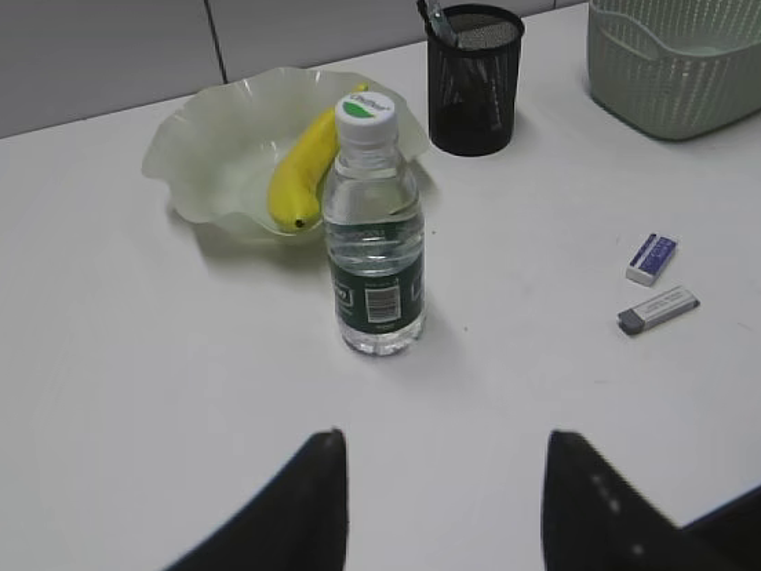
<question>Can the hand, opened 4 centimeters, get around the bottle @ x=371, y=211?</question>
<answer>No</answer>
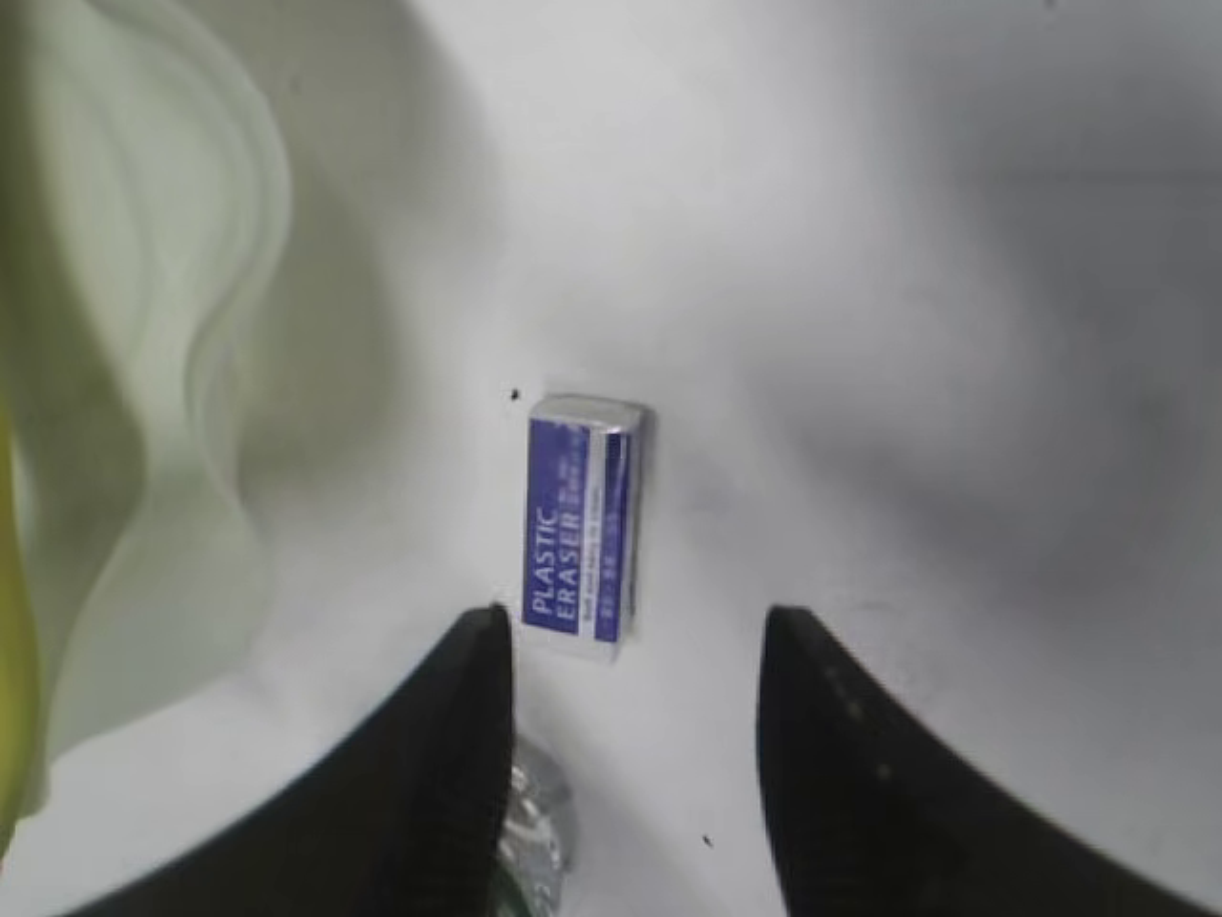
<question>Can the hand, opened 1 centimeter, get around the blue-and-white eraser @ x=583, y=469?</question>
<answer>No</answer>
